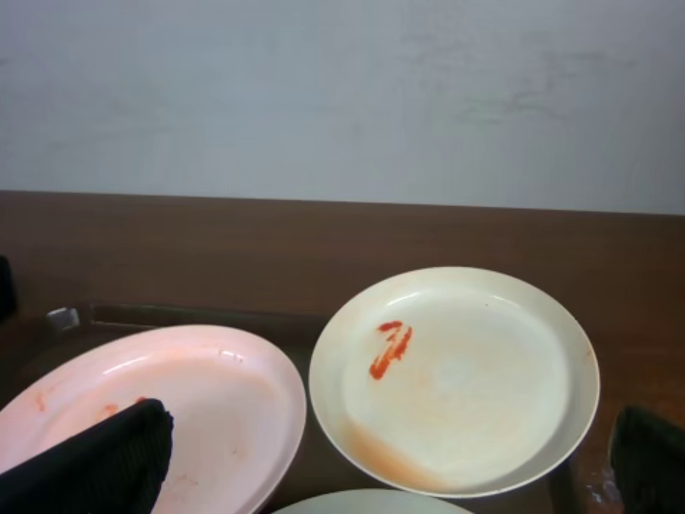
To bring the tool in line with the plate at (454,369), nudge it right.
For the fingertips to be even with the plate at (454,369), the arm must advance 0.21 meters.
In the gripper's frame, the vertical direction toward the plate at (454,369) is down.
